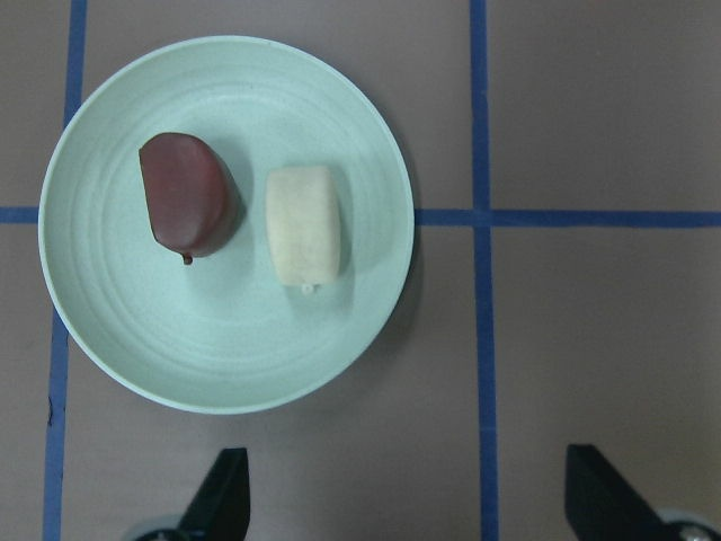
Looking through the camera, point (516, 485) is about 28.7 centimetres away.
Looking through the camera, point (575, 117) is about 30.2 centimetres away.
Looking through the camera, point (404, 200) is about 27.6 centimetres away.
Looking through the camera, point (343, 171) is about 29.7 centimetres away.
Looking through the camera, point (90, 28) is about 31.0 centimetres away.
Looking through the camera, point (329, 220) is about 26.7 centimetres away.
